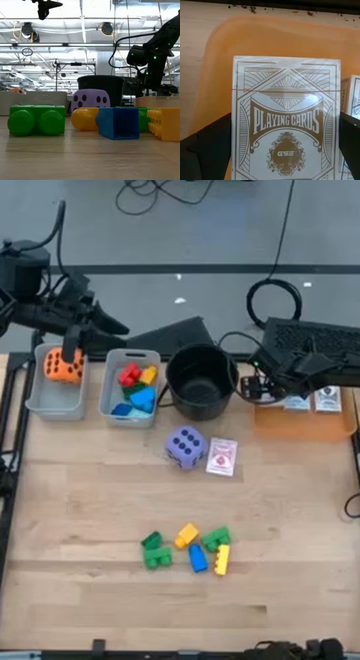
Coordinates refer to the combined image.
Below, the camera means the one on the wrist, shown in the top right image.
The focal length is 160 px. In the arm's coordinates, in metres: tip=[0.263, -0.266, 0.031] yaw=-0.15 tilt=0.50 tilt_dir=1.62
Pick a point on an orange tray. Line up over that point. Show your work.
Orange tray: at (223, 55)
Spot straight below the gripper: (283, 118)
Error right in the image ≈ -0.053 m
Error up in the image ≈ 0.054 m
Image right, in the arm's axes = (cos(yaw), sin(yaw)) = (cos(-0.15), sin(-0.15)) = (0.989, -0.149)
Image up, in the arm's axes = (-sin(yaw), cos(yaw)) = (0.149, 0.989)
Move = error right × image right + error up × image up = -0.053 × (0.989, -0.149) + 0.054 × (0.149, 0.989) = (-0.044, 0.061) m
New position = tip + move = (0.263, -0.266) + (-0.044, 0.061) = (0.219, -0.205) m
Length of the move = √((-0.044)² + 0.061²) = 0.075 m
Lined up already (within 0.02 m)? 0.075 ≥ 0.02, so no
